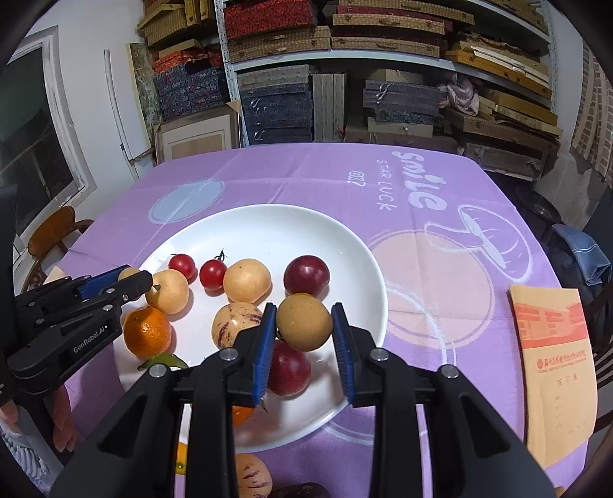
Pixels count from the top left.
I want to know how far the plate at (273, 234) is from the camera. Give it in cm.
Roughly 27.2cm.
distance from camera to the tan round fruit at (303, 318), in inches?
Roughly 4.3in.
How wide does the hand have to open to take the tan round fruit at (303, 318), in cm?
Roughly 2.9cm.
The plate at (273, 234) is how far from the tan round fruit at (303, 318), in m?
Roughly 0.175m.
